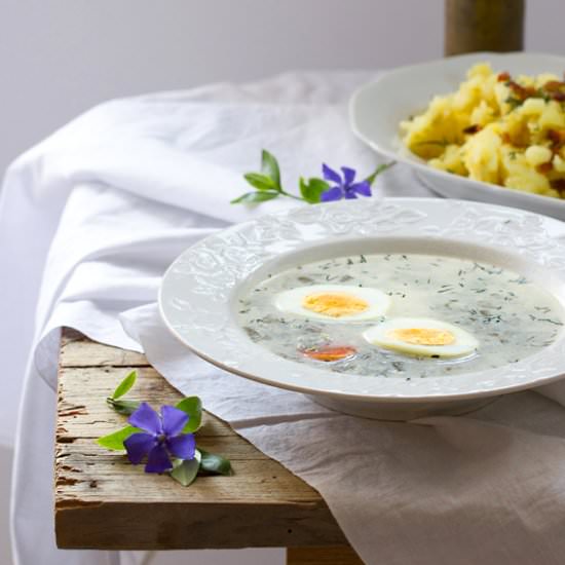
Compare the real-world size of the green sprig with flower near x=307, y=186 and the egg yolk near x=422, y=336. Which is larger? The green sprig with flower
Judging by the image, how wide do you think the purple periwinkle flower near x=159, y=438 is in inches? 1.2 inches
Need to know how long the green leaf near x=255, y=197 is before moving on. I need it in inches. 1.1 inches
